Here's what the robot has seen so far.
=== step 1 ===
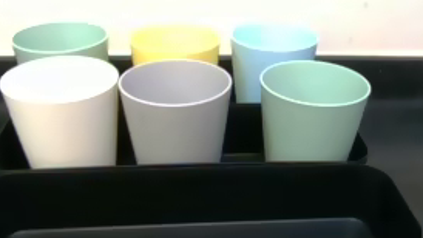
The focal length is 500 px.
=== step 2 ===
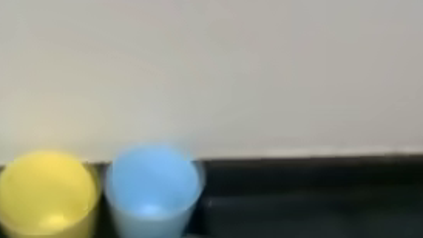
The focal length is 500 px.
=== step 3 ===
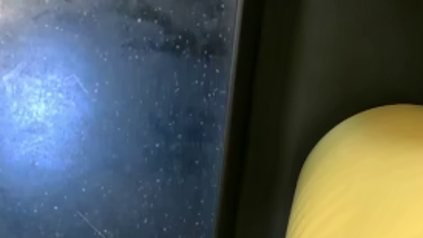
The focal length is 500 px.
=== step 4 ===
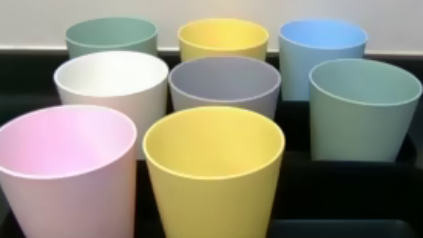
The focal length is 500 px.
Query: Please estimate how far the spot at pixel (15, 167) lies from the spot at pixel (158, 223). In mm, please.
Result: 102 mm
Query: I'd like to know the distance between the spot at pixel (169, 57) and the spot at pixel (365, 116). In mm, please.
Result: 231 mm
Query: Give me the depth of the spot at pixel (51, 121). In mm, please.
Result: 279 mm
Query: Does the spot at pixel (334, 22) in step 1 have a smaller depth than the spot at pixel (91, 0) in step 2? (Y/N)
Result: N
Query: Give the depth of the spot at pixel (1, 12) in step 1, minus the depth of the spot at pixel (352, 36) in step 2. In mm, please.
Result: 74 mm
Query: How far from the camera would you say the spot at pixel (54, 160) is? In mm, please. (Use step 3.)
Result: 154 mm
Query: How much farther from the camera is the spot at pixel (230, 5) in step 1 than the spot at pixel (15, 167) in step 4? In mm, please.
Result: 216 mm
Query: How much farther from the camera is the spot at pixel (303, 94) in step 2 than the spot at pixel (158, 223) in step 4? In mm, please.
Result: 108 mm
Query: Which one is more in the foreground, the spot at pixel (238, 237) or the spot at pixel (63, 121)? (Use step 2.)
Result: The spot at pixel (63, 121)
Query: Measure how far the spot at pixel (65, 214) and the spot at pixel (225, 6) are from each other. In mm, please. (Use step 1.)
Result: 246 mm
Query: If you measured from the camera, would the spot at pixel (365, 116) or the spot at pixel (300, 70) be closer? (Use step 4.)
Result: The spot at pixel (365, 116)
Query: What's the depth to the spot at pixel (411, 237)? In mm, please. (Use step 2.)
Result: 517 mm
